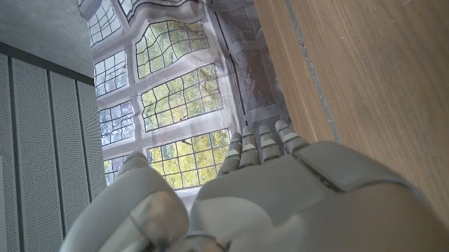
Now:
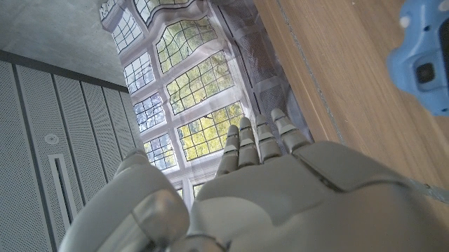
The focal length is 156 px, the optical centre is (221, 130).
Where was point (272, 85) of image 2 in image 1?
[269, 115]
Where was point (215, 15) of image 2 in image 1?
[210, 22]
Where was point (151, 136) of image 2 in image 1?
[115, 153]
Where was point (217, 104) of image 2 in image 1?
[200, 128]
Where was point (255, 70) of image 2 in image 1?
[251, 94]
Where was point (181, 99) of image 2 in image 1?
[156, 113]
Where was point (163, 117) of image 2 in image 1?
[132, 133]
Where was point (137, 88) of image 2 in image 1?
[105, 91]
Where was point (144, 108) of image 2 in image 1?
[111, 117]
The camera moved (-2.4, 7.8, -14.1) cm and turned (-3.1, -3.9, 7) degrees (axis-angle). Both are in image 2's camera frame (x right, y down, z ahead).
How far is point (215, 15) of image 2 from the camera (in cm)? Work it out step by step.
Match in image 1: (210, 22)
Lens distortion: small, but non-square pixels can throw off triangulation
Depth by eye ≈ 75.3 cm
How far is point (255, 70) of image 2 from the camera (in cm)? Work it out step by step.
Match in image 1: (251, 94)
Lens distortion: small, but non-square pixels can throw off triangulation
Depth by eye ≈ 67.0 cm
